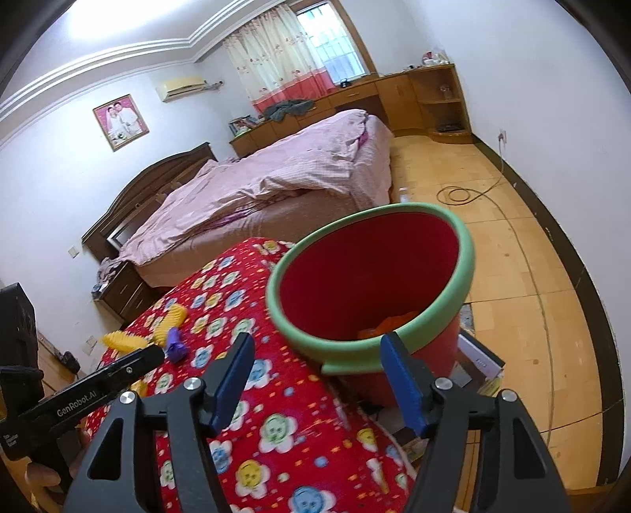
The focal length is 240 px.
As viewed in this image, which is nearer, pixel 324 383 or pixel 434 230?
pixel 324 383

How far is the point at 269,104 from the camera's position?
2.873 meters

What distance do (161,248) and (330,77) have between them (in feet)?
9.683

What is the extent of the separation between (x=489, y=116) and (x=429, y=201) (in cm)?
84.1

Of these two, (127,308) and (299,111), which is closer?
(127,308)

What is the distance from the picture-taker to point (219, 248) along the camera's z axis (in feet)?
3.640

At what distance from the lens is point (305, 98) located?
2695mm

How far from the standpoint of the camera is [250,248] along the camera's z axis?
18.32 inches

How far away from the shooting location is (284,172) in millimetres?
839

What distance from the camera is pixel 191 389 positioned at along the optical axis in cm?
6.9

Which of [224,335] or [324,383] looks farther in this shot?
[224,335]

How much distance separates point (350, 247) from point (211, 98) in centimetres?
399.3

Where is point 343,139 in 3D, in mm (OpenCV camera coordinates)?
(137, -693, 1105)

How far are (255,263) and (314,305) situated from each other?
129 millimetres

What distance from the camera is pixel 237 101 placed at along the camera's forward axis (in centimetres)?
296.1

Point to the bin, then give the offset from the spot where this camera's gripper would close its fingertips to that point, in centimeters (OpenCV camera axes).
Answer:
(465, 253), offset (13.6, -5.6, 6.3)

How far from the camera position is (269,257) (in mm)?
462

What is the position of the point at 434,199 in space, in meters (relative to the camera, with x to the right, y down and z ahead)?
(0.719, -0.453, 1.301)
